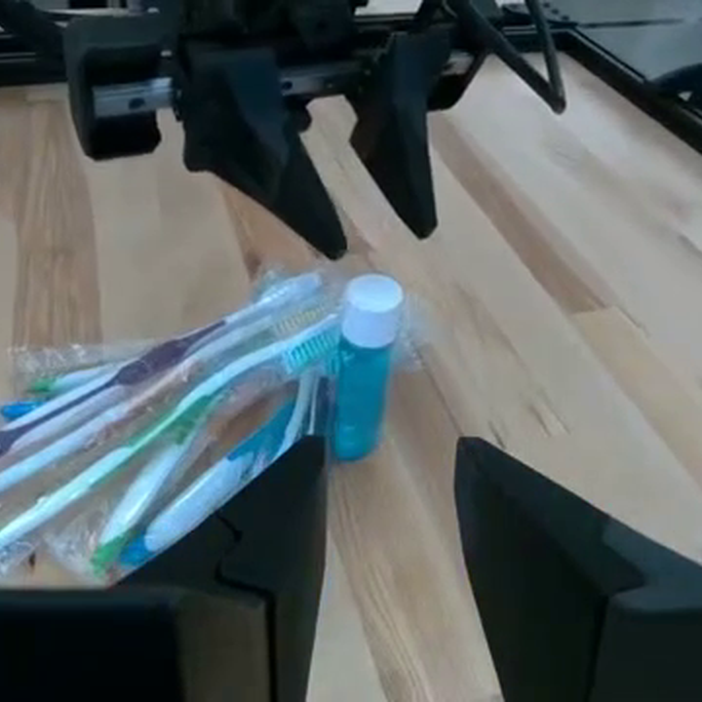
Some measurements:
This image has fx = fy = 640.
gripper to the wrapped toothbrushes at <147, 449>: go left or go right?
Left
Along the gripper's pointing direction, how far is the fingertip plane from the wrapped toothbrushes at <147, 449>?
~5.5 inches
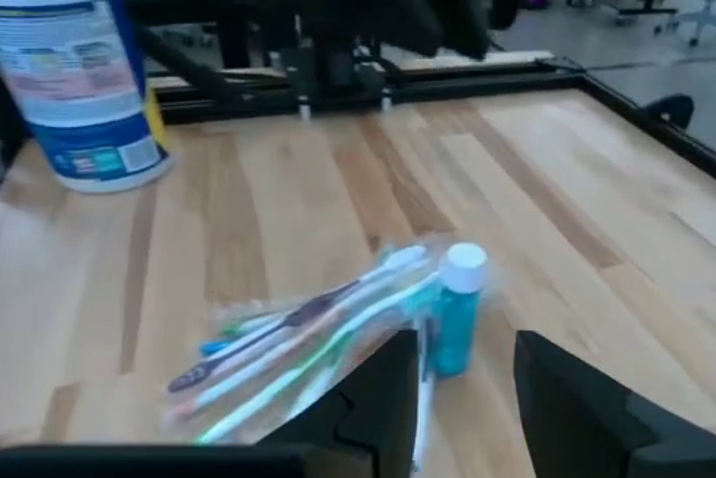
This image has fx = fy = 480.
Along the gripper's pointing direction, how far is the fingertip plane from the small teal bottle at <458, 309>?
~6.4 inches
